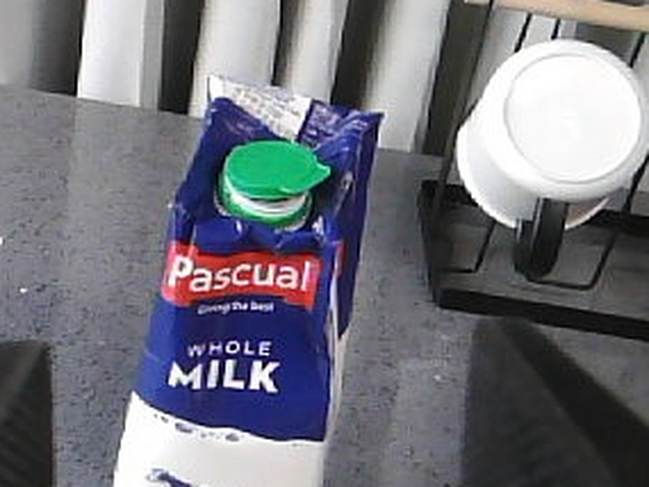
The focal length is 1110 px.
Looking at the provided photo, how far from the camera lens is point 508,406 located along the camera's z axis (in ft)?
0.352

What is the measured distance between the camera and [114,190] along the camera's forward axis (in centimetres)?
70.5

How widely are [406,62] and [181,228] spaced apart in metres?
0.470

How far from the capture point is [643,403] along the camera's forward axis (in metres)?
0.620

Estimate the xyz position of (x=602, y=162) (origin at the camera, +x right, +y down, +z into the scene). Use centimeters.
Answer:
(14.1, -4.1, 57.0)

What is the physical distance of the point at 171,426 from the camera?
380mm

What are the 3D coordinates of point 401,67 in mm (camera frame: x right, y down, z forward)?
(56, -126, 793)

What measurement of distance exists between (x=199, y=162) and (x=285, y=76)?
45.5 cm

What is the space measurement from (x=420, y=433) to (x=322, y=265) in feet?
0.773

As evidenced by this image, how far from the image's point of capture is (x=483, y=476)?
11.4 cm

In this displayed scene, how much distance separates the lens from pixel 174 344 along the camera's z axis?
362 mm

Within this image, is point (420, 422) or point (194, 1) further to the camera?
point (194, 1)

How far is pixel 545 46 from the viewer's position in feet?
1.901

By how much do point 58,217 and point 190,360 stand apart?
32.7cm

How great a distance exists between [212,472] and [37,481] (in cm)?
28.9

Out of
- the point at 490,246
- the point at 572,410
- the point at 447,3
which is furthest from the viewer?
the point at 447,3

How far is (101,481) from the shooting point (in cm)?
50.1

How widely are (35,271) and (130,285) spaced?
0.174 feet

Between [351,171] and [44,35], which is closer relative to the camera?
[351,171]

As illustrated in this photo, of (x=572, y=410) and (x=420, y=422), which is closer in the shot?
(x=572, y=410)

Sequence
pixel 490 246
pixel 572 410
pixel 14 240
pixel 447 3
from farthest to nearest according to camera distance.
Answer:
pixel 447 3, pixel 490 246, pixel 14 240, pixel 572 410

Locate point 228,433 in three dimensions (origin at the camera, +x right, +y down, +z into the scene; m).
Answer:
(-0.032, 0.063, 0.381)

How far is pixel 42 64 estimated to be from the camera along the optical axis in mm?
813
